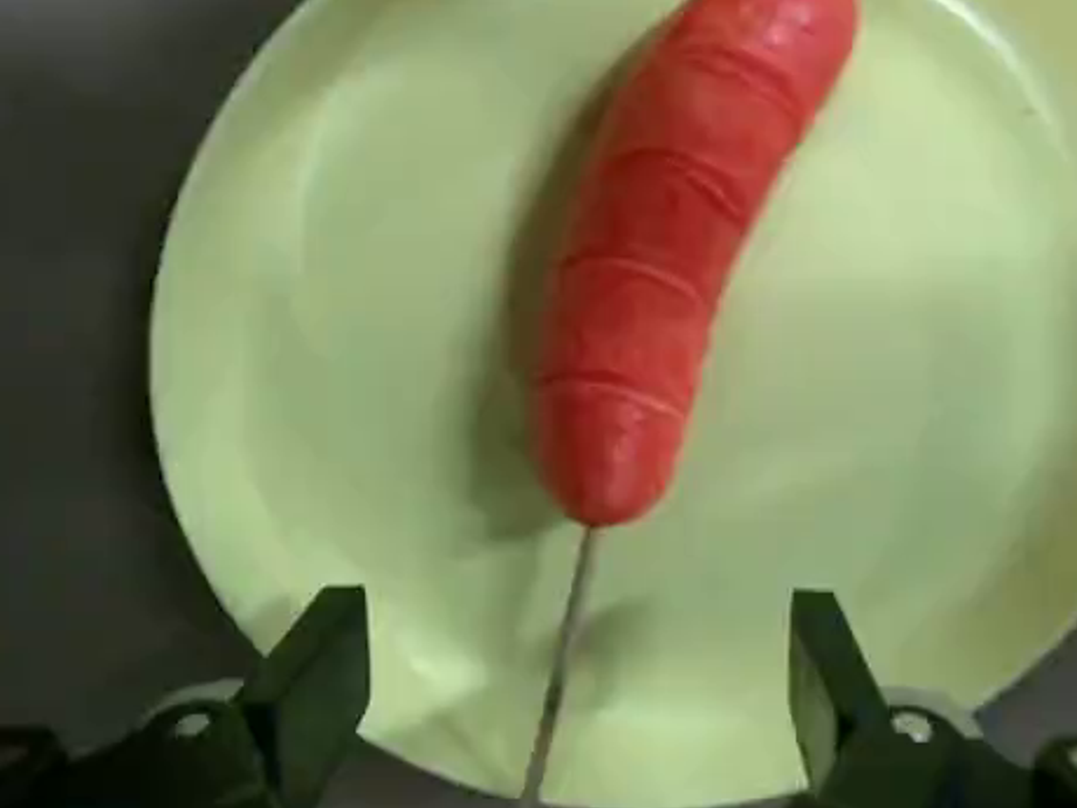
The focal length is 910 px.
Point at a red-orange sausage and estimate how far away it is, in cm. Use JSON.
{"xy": [708, 118], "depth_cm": 14.2}
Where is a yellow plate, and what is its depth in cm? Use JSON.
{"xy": [958, 371], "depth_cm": 18.2}
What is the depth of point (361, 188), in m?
0.156
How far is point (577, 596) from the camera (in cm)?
17.9
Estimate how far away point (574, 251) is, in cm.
15.2
